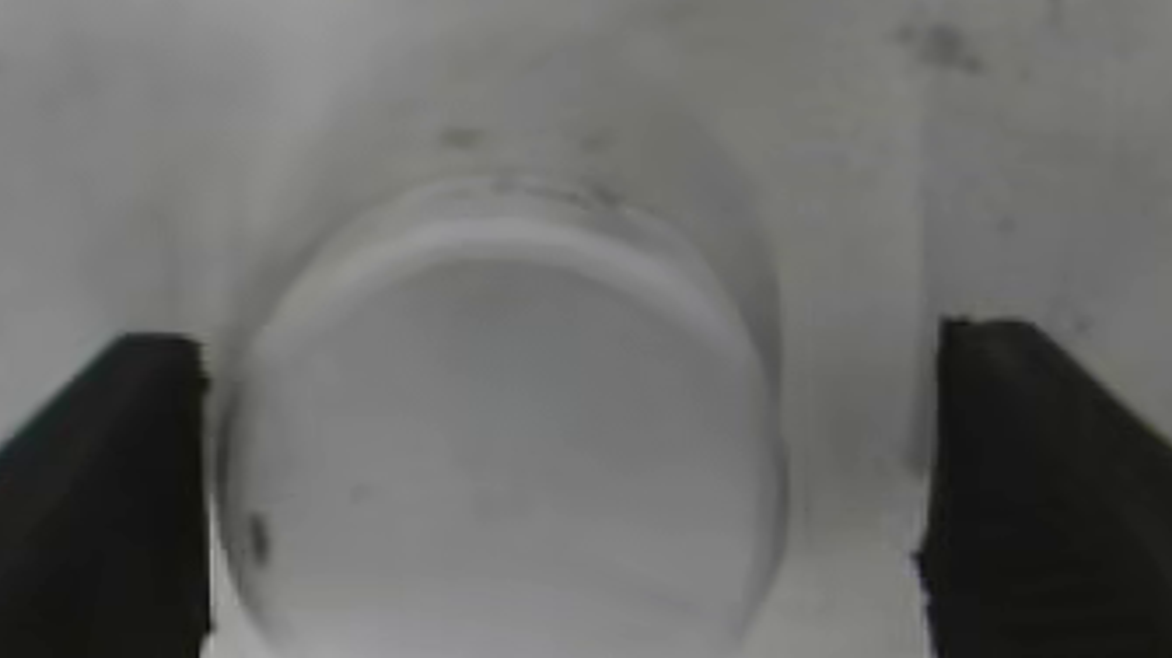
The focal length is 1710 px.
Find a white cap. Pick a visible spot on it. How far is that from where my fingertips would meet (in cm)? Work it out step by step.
Where the fingertips would meet: at (572, 453), depth ~ 12.1 cm
White cap: at (502, 460), depth ~ 11.2 cm
Forward = object depth - fingertip depth = 11.2 - 12.1 = -0.9 cm
Right of the fingertips ~ -0.5 cm
Down from the fingertips ~ -0.2 cm
Straight-line distance = sqrt(forward**2 + right**2 + down**2) = sqrt((-0.9)**2 + (-0.5)**2 + (-0.2)**2) = 1.0 cm
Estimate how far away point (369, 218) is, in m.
0.117
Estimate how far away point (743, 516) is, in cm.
11.2
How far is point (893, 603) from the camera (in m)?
0.124
